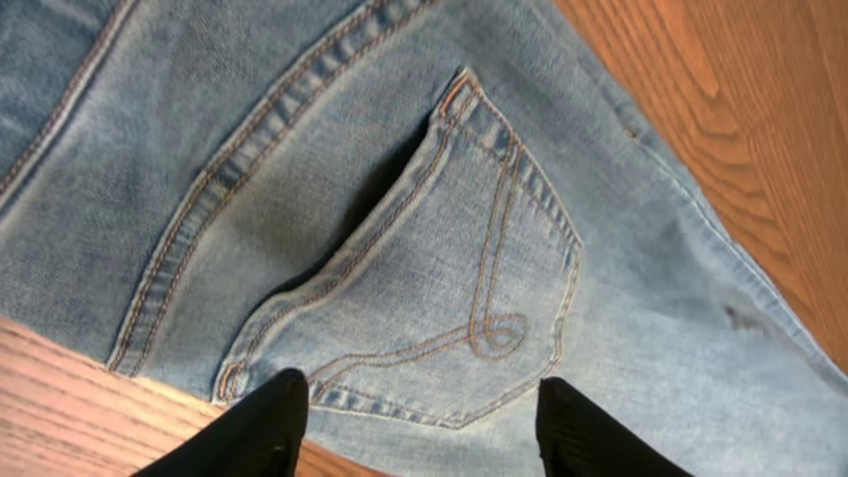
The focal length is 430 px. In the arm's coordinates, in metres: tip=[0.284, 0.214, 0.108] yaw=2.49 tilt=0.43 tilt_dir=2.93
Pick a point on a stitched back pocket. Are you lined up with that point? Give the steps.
Stitched back pocket: pixel (451, 292)
Going straight down, the gripper lands at: (326, 246)
Gap right in the image ≈ 0.065 m
Gap up in the image ≈ -0.033 m
Image right, in the arm's axes = (cos(yaw), sin(yaw)) = (cos(2.49), sin(2.49)) = (-0.795, 0.606)
Image up, in the arm's axes = (-sin(yaw), cos(yaw)) = (-0.606, -0.795)
Move = gap right × image right + gap up × image up = 0.065 × (-0.795, 0.606) + (-0.033) × (-0.606, -0.795) = (-0.032, 0.066) m
Target = tip + move = (0.284, 0.214) + (-0.032, 0.066) = (0.252, 0.280) m
Distance to move = √((-0.032)² + 0.066²) = 0.073 m
Lined up (within 0.02 m)? 0.073 ≥ 0.02, so no
